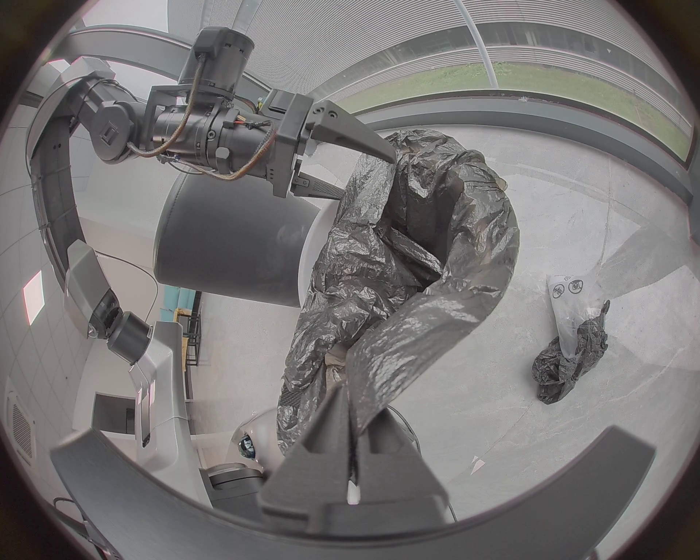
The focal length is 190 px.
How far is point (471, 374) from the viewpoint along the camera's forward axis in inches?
11.23

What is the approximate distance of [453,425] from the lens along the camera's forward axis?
0.276 meters

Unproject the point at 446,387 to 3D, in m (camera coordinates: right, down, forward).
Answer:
(0.187, 0.204, 0.306)

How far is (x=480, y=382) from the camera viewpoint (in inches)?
10.67

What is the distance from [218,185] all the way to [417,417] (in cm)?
59.4

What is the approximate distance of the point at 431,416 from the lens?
0.308 metres

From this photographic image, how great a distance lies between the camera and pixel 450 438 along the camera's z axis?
0.271m

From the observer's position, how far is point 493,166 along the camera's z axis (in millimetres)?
305

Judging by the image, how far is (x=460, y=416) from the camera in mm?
274

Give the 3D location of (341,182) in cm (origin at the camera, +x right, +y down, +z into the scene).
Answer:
(-3.0, -36.5, 65.6)

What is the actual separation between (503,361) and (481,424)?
12.4 cm

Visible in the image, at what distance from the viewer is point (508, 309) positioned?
10.64 inches

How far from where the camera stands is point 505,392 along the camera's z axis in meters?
0.237

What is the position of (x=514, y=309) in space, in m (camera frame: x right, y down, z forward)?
(0.290, 0.051, 0.262)
